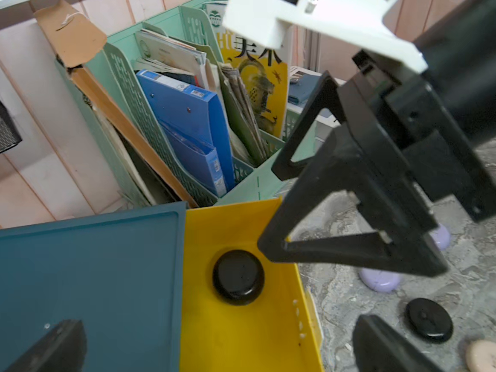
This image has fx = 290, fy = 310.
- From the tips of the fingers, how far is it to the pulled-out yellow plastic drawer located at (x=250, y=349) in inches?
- 6.4 in
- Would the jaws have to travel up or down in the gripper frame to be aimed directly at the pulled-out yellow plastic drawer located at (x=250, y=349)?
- down
